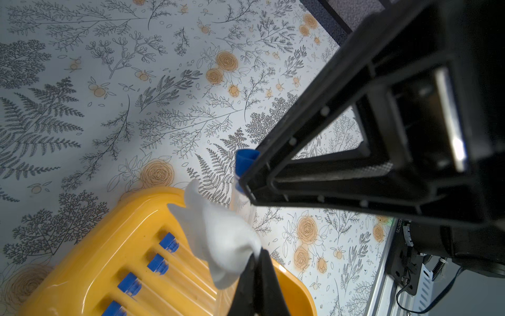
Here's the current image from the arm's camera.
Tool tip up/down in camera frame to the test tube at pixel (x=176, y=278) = down
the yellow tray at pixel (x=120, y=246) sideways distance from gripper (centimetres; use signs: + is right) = -15.0
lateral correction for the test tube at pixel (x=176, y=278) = left
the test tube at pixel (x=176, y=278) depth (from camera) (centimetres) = 20.8
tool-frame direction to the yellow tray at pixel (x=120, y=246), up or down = down
